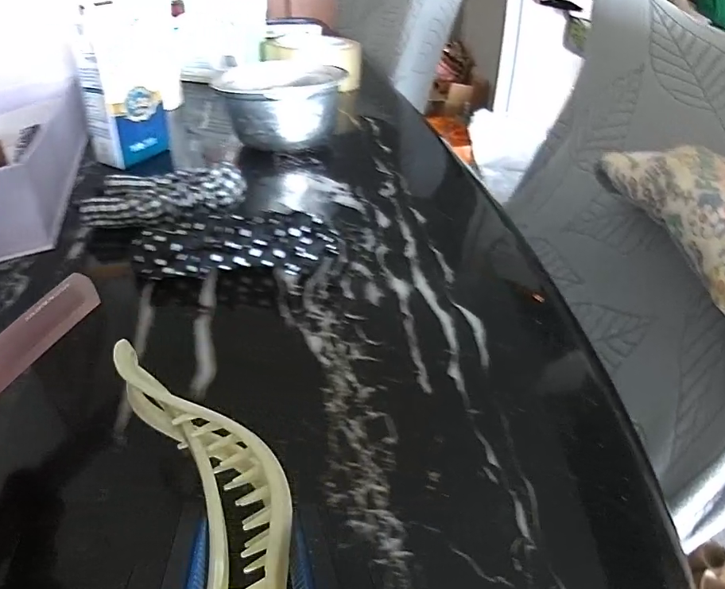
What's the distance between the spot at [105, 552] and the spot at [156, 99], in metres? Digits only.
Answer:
0.310
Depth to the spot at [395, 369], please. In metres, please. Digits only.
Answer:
0.197
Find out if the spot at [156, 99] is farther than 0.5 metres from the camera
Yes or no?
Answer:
no
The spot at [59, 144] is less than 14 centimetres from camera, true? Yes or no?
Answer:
no
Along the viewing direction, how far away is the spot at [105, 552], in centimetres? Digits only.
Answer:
12.1
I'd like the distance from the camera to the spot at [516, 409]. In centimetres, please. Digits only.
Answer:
18.8
